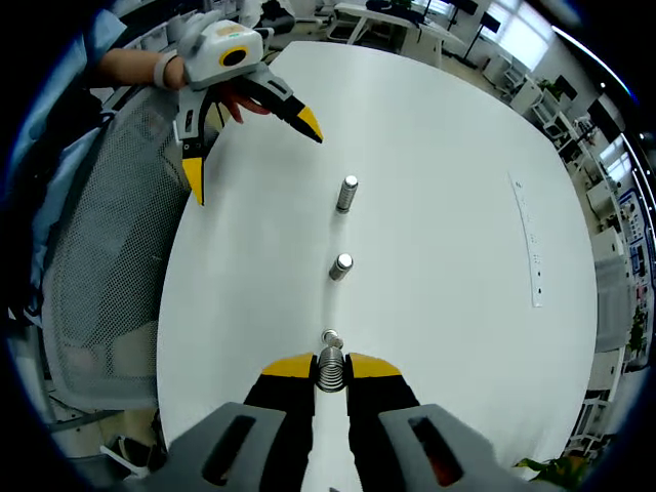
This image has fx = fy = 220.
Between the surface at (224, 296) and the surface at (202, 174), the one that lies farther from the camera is the surface at (224, 296).
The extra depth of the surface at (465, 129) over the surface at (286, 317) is 13.4 centimeters.
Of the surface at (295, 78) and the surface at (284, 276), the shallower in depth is the surface at (284, 276).
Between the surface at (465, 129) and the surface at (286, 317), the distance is 50.9 centimeters.
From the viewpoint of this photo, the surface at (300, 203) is 26.3 centimeters away.
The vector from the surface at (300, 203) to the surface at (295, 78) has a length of 33.0 centimeters.
